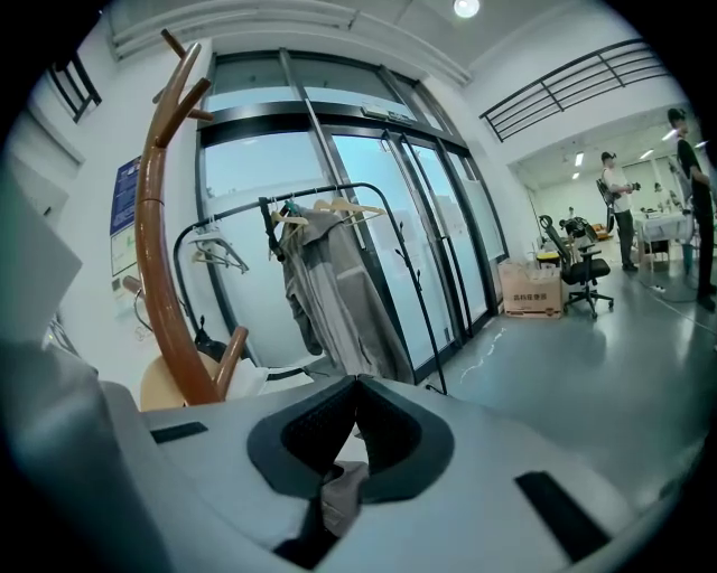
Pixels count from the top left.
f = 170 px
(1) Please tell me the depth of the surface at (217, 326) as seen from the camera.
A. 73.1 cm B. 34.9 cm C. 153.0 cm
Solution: A
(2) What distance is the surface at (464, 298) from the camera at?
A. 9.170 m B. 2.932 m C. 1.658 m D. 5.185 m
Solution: C
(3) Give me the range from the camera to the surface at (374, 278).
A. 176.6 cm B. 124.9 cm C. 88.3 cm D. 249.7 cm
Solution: B
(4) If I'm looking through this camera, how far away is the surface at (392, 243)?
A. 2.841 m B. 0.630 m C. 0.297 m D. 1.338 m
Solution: D
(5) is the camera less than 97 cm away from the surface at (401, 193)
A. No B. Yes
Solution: A
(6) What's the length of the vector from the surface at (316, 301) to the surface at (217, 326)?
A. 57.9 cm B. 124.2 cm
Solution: A
